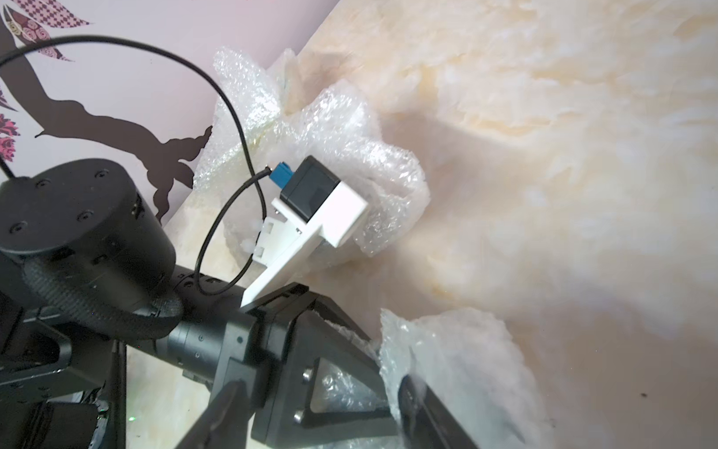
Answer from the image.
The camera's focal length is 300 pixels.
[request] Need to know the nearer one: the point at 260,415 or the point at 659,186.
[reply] the point at 260,415
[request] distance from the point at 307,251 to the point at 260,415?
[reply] 8.2 cm
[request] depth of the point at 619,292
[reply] 17.1 cm
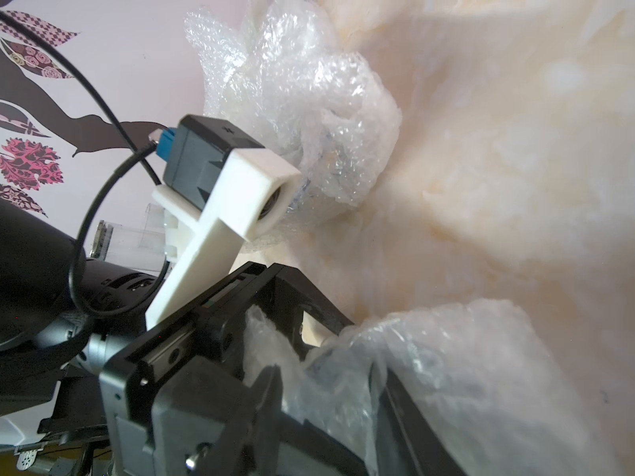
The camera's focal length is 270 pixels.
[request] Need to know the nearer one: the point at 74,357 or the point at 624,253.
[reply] the point at 624,253
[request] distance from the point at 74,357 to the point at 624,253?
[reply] 25.4 cm
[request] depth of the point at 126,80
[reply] 47.0 cm
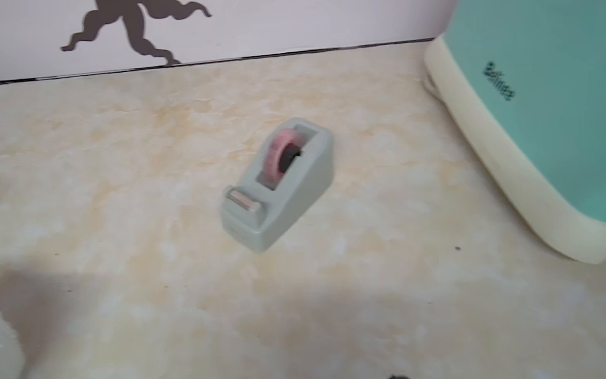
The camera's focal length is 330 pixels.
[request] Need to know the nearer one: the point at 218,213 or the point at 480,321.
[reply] the point at 480,321
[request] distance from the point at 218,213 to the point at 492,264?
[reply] 24.0 cm
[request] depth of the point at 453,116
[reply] 37.6 cm
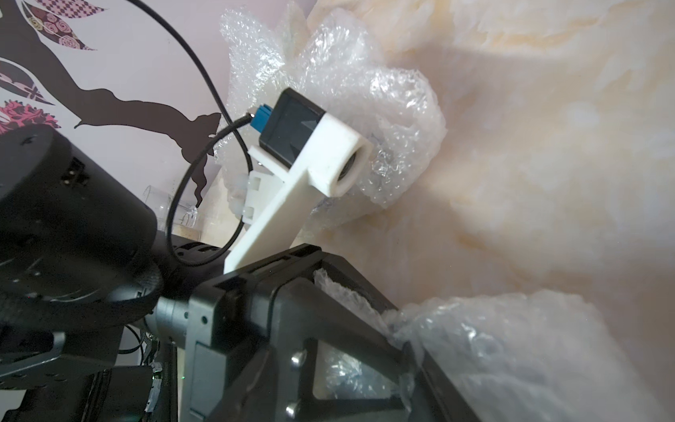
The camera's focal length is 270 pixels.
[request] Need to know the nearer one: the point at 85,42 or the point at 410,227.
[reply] the point at 410,227
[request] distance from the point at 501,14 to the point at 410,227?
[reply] 16.6 cm
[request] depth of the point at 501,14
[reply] 20.0 cm
